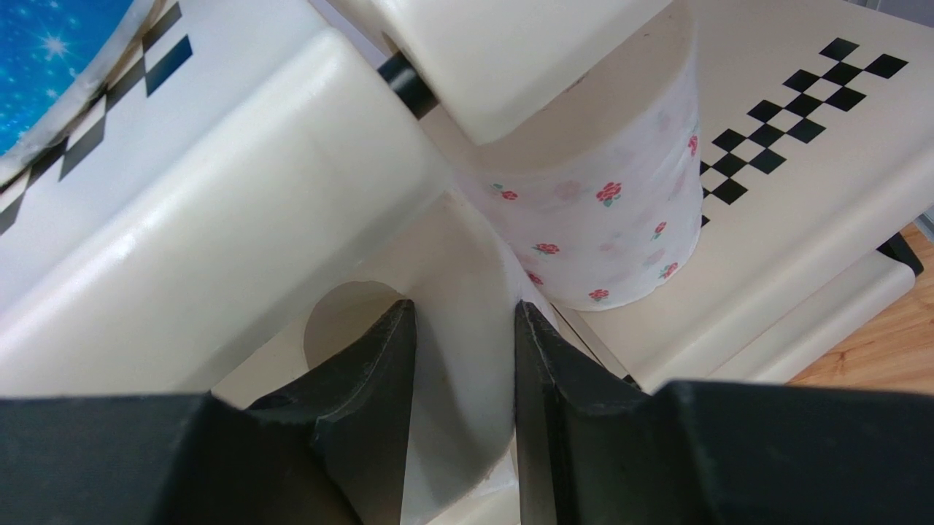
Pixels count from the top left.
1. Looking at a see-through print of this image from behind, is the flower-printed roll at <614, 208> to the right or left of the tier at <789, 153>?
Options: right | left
right
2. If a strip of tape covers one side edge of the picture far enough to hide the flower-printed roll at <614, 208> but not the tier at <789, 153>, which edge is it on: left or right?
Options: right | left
left
